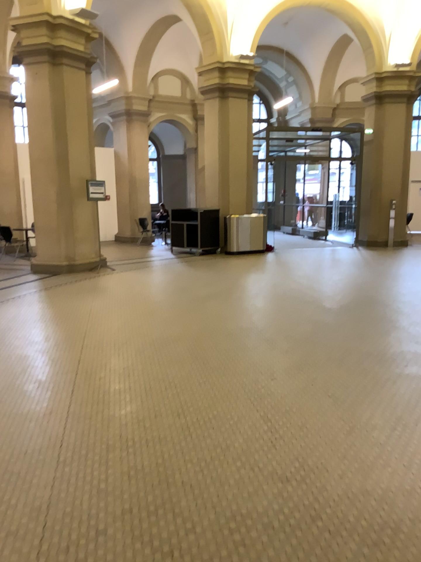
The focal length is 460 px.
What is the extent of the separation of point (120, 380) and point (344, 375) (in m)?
1.85

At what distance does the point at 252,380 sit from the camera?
378 cm

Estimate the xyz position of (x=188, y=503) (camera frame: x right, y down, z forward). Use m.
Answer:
(-0.11, 1.10, 2.28)

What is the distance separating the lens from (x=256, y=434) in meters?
2.92

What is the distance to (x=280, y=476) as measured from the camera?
8.17 ft

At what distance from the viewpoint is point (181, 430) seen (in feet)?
9.79

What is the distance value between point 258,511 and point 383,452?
37.0 inches

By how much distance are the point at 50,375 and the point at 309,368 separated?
2.20m

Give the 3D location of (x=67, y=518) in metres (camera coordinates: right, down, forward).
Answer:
(-0.68, 1.12, 2.19)

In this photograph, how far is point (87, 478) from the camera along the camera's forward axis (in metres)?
2.49

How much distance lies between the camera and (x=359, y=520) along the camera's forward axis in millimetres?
2154

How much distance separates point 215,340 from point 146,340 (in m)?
0.70

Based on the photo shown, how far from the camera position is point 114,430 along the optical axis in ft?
9.84

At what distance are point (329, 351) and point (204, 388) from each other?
56.3 inches

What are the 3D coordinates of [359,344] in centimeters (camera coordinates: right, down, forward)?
(146, 64, 459)

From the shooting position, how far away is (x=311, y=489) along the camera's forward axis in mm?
2381

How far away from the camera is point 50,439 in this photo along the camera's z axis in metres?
2.90
